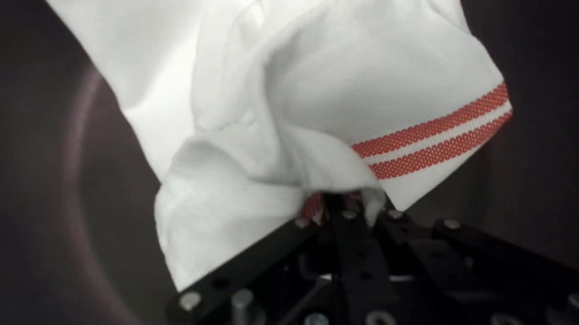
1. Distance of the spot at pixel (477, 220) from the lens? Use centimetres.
17.9 centimetres
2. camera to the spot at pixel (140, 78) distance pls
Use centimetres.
16.7 centimetres
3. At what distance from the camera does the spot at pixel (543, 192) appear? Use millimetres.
168 millimetres
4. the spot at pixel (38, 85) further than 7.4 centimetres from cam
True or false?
True
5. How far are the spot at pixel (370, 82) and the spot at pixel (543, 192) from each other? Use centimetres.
10.7 centimetres
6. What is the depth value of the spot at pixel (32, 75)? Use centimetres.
14.8 centimetres
